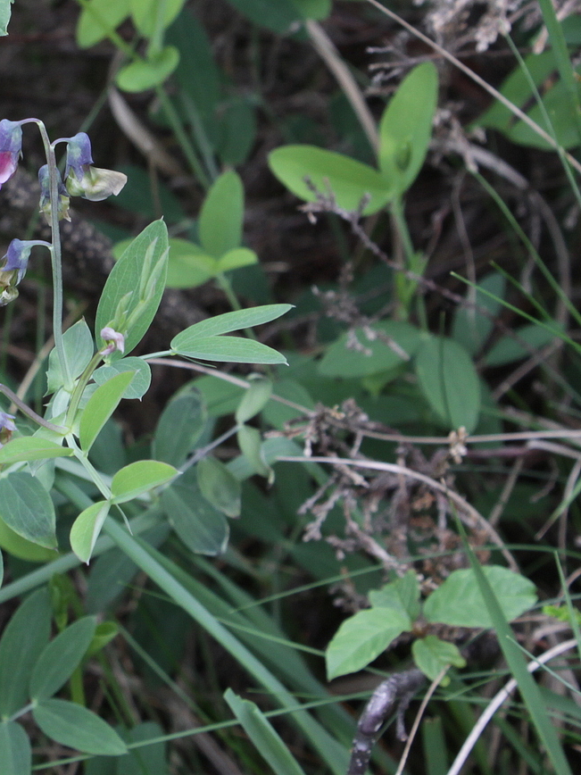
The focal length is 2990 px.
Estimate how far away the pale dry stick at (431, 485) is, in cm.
59.4
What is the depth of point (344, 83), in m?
0.68
